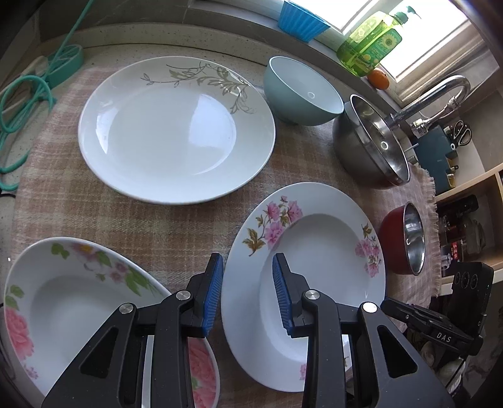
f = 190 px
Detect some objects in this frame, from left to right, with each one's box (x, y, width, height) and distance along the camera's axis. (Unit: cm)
white floral plate: [78, 56, 197, 148], 16.0 cm
white floral plate: [221, 182, 164, 210], 18.2 cm
light blue bowl: [264, 56, 80, 70], 16.5 cm
stainless steel bowl: [333, 94, 77, 95], 17.9 cm
orange fruit: [367, 68, 23, 22], 35.2 cm
red metal bowl: [378, 202, 47, 74], 18.8 cm

